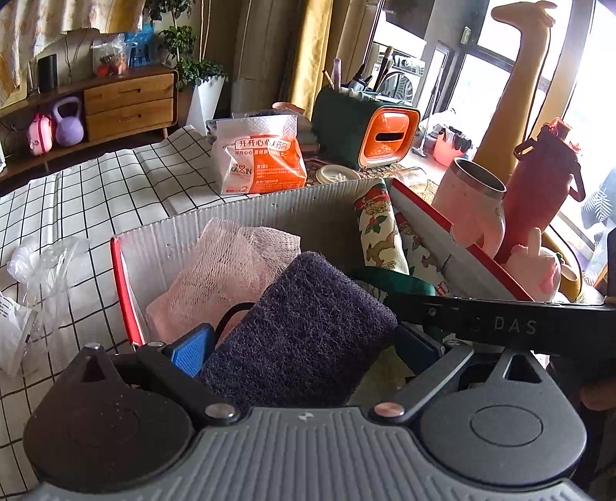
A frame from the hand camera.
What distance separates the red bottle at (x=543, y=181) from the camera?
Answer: 312 millimeters
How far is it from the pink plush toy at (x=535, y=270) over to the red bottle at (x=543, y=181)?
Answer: 134 millimeters
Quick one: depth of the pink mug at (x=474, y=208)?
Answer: 314 millimeters
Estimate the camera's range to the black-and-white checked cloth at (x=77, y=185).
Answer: 363 millimeters
